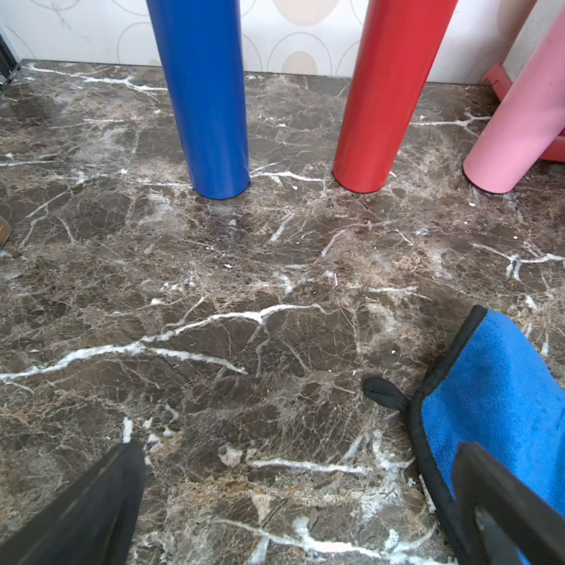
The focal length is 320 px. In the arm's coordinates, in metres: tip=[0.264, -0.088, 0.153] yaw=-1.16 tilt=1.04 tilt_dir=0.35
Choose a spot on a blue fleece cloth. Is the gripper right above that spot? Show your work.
Blue fleece cloth: pixel (502, 405)
Where the gripper would land: (275, 483)
Error right in the image ≈ 0.142 m
Error up in the image ≈ 0.038 m
Image right, in the arm's axes = (cos(yaw), sin(yaw)) = (cos(-1.16), sin(-1.16)) = (0.399, -0.917)
Image up, in the arm's axes = (-sin(yaw), cos(yaw)) = (0.917, 0.399)
Move = error right · image right + error up · image up = 0.142 · (0.399, -0.917) + 0.038 · (0.917, 0.399) = (0.092, -0.115) m
Target = tip + move = (0.264, -0.088) + (0.092, -0.115) = (0.356, -0.203) m
Length of the move = √(0.092² + (-0.115)²) = 0.147 m
Lined up (within 0.02 m)? 0.147 ≥ 0.02, so no
